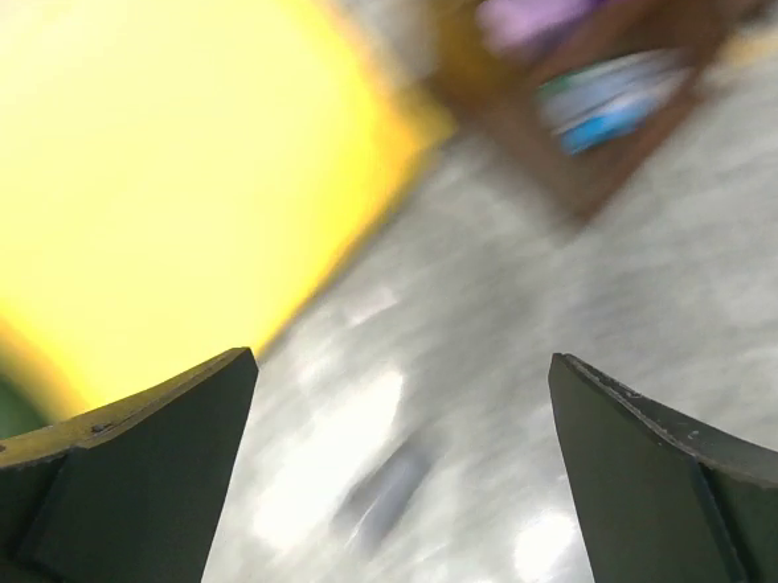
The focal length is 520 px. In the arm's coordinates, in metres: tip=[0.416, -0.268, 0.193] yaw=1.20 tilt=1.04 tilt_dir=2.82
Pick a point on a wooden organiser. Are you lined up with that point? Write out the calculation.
Wooden organiser: at (648, 13)
Going straight down, the gripper lands at: (438, 374)
Error right in the image ≈ 0.112 m
Error up in the image ≈ 0.182 m
Image right, in the arm's axes = (cos(yaw), sin(yaw)) = (cos(1.20), sin(1.20)) = (0.362, 0.932)
Image up, in the arm's axes = (-sin(yaw), cos(yaw)) = (-0.932, 0.362)
Move = error right · image right + error up · image up = 0.112 · (0.362, 0.932) + 0.182 · (-0.932, 0.362) = (-0.129, 0.170) m
Target = tip + move = (0.416, -0.268) + (-0.129, 0.170) = (0.287, -0.098) m
Length of the move = √((-0.129)² + 0.170²) = 0.213 m
Lined up (within 0.02 m)? 0.213 ≥ 0.02, so no
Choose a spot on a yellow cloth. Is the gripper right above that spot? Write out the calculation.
Yellow cloth: at (204, 139)
Going straight down, the gripper lands at: (438, 374)
Error right in the image ≈ -0.144 m
Error up in the image ≈ 0.142 m
Image right, in the arm's axes = (cos(yaw), sin(yaw)) = (cos(1.20), sin(1.20)) = (0.362, 0.932)
Image up, in the arm's axes = (-sin(yaw), cos(yaw)) = (-0.932, 0.362)
Move = error right · image right + error up · image up = -0.144 · (0.362, 0.932) + 0.142 · (-0.932, 0.362) = (-0.184, -0.083) m
Target = tip + move = (0.416, -0.268) + (-0.184, -0.083) = (0.232, -0.351) m
Length of the move = √((-0.184)² + (-0.083)²) = 0.202 m
Lined up (within 0.02 m)? 0.202 ≥ 0.02, so no
